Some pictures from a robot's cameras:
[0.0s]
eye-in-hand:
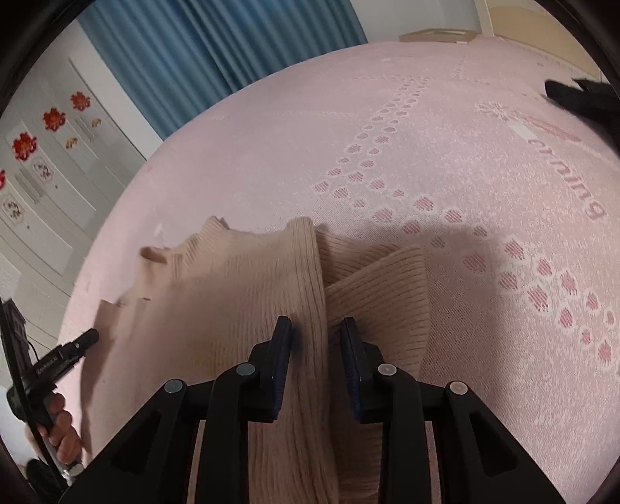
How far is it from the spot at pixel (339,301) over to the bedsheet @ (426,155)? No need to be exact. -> About 153 millimetres
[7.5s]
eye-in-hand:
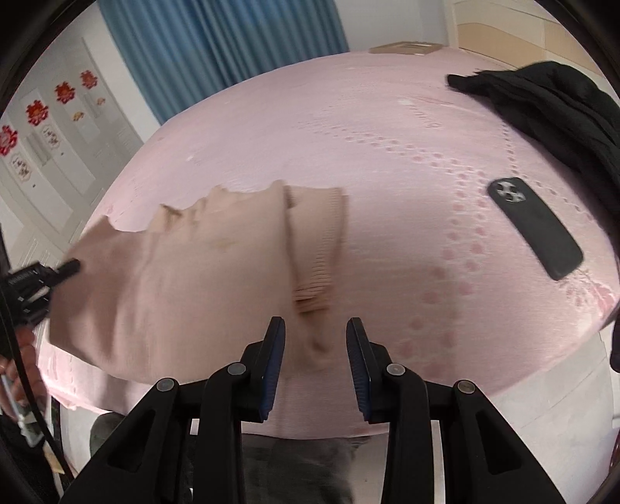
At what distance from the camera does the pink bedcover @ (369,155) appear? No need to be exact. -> About 285 millimetres
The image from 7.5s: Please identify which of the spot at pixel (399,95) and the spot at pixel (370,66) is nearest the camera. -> The spot at pixel (399,95)
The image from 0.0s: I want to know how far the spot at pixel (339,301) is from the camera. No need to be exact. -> About 126 millimetres
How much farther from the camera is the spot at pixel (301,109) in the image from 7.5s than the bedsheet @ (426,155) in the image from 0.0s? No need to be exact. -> 283 millimetres
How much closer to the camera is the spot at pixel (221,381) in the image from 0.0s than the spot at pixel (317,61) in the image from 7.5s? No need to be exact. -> 874 millimetres
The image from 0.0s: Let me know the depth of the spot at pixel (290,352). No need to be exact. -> About 113 millimetres
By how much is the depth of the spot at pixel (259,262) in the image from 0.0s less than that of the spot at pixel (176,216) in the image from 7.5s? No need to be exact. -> 139 millimetres
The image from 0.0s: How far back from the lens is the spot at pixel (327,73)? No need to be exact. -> About 498 millimetres
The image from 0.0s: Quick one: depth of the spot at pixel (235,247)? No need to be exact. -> About 186 millimetres
